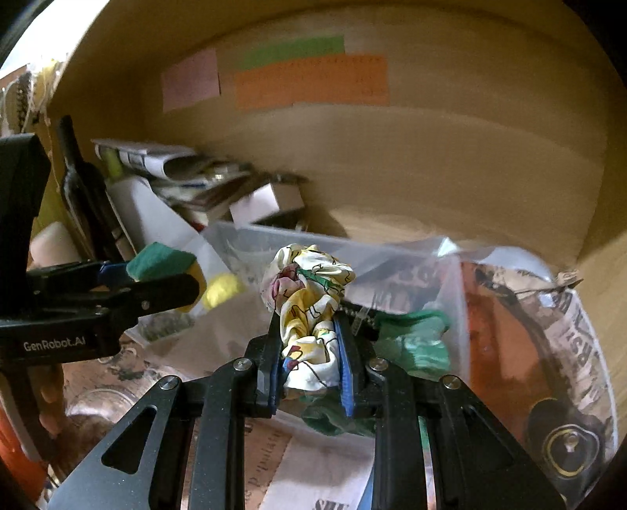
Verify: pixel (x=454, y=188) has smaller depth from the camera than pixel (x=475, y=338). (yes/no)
no
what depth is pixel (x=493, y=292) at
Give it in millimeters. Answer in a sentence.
It's roughly 254 mm from the lens.
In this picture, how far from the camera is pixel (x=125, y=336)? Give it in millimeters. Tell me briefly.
223 mm.
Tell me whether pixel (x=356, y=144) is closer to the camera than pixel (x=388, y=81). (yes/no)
no
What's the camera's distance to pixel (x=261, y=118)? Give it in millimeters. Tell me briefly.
Close to 287 mm.
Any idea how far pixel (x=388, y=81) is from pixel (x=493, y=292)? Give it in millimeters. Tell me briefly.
About 294 mm.
